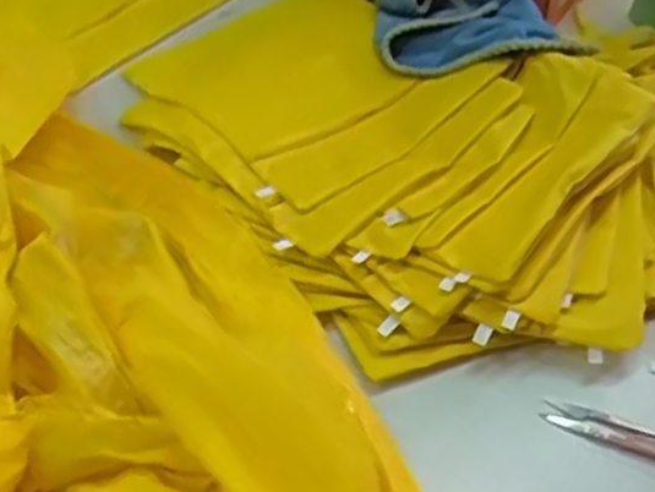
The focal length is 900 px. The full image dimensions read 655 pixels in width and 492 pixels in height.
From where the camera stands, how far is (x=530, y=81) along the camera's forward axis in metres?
0.803

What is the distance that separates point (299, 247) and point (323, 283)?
34 millimetres

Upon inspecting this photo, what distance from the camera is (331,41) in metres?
0.878

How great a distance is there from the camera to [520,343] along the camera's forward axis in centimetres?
66.1

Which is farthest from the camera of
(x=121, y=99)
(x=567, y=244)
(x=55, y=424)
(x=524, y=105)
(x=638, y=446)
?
(x=121, y=99)

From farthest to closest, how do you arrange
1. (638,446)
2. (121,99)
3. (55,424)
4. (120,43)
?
(120,43), (121,99), (638,446), (55,424)

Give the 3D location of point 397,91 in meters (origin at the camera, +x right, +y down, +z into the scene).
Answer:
(0.067, -0.147, 0.859)

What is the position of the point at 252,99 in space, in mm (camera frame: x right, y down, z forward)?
(-73, -144, 895)

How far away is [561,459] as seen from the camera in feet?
2.035

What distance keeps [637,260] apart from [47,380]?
0.451 meters

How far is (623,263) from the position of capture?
2.304 ft

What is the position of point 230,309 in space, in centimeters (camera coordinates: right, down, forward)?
(-7.0, 4.6, 65.5)

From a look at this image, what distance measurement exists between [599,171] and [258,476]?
39.4cm

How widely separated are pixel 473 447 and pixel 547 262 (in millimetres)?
160

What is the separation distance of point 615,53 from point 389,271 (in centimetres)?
38.9

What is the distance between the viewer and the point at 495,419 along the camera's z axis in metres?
0.635

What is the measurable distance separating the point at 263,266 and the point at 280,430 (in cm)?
17.2

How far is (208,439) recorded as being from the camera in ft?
1.774

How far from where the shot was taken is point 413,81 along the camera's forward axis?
2.819 ft

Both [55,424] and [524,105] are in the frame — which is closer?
[55,424]

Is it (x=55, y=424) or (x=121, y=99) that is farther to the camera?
(x=121, y=99)

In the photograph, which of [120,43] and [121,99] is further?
[120,43]

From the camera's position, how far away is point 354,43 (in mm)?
880
